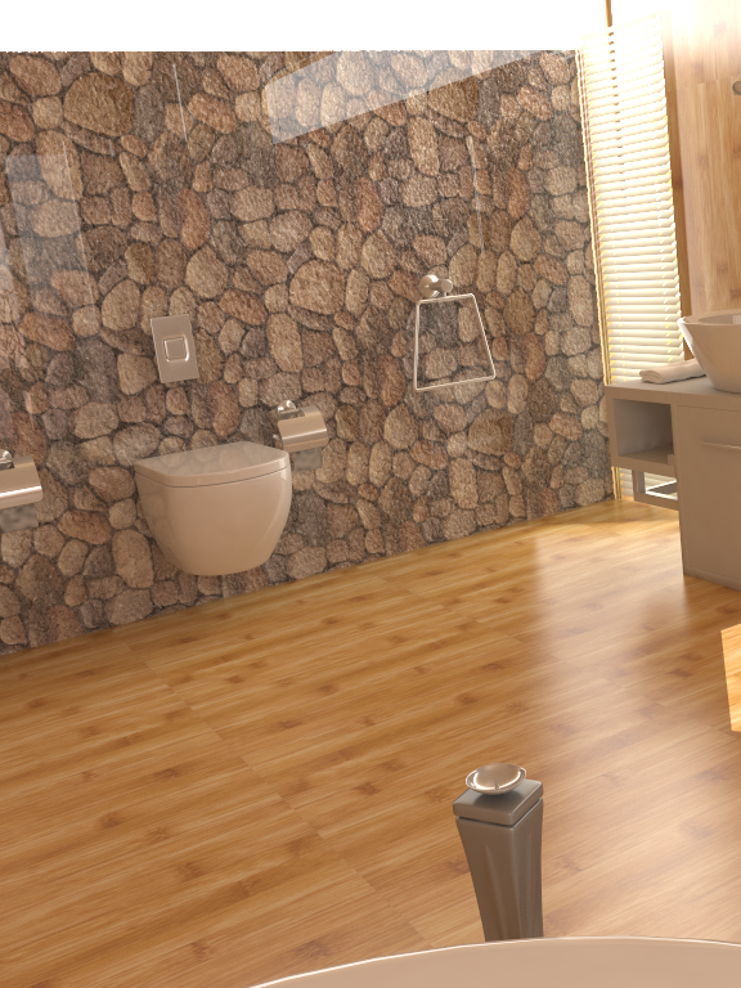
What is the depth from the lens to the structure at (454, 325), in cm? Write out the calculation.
Opposite edges: (430, 273), (430, 390)
Real size across the view: about 41.0 cm
Apparent size = 390 - 273 = 117 px
Focal length: about 1140 px
Distance from the camera = focal length * real size / apparent size = 1140 * 41.0 / 117 = 399.5 cm
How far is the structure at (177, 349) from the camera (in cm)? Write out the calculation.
Opposite edges: (170, 315), (180, 381)
Real size across the view: about 20.4 cm
Apparent size = sqrt((180 - 170)^2 + (381 - 315)^2) = 67 px
Distance from the camera = focal length * real size / apparent size = 1140 * 20.4 / 67 = 347.1 cm
